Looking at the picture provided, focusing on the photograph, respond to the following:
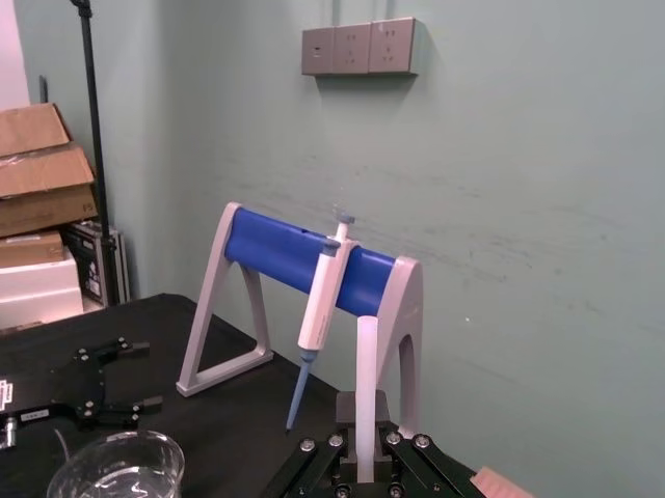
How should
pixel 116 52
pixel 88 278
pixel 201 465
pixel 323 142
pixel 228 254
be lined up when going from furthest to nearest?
1. pixel 88 278
2. pixel 116 52
3. pixel 323 142
4. pixel 228 254
5. pixel 201 465

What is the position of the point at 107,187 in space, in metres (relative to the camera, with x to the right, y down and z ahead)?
(-0.928, -0.278, 1.647)

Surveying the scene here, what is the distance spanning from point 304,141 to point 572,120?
53.8 cm

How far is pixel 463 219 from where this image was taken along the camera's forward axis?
2.395 ft

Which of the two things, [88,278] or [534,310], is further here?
[88,278]

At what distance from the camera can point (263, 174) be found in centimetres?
104.0

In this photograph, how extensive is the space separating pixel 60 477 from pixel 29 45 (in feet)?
7.724

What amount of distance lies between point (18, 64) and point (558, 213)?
8.390 feet

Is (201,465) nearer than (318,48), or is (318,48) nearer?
(201,465)

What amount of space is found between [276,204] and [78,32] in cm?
126.7

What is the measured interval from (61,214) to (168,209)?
0.566 m

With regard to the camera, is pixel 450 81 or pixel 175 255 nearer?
pixel 450 81

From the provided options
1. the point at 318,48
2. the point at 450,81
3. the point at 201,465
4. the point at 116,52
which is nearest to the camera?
the point at 201,465

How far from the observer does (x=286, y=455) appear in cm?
49.7

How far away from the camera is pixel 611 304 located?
610mm

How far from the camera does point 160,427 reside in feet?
1.712

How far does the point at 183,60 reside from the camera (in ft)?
3.818

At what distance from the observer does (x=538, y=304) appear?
0.677 meters

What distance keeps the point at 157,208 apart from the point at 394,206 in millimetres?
958

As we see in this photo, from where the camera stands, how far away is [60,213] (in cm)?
159.3

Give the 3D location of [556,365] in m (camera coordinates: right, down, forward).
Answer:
(0.367, 0.184, 0.678)

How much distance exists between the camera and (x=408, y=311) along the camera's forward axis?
1.340ft

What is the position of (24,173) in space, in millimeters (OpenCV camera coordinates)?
(-1121, -295, 1455)
